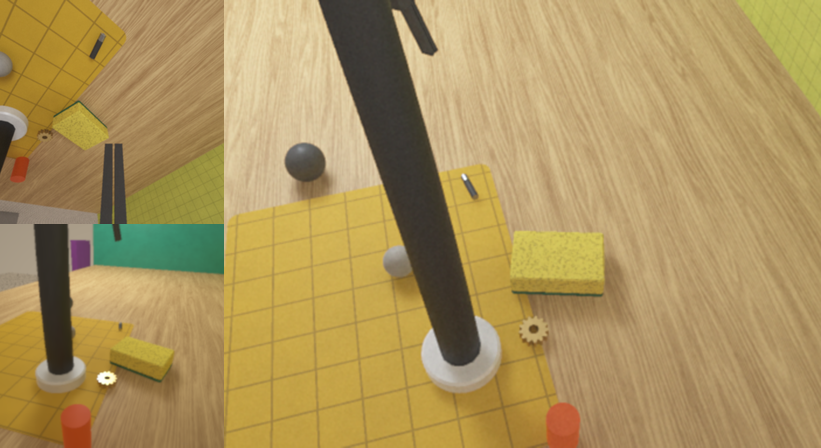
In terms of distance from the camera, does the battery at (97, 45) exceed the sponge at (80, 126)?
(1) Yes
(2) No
2
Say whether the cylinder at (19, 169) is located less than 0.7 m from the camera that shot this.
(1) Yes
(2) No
1
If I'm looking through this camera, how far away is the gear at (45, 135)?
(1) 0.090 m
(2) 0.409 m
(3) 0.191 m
2
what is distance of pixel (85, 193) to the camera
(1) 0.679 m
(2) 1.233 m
1
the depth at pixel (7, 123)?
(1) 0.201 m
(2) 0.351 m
2
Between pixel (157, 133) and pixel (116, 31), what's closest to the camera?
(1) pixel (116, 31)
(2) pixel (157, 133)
1
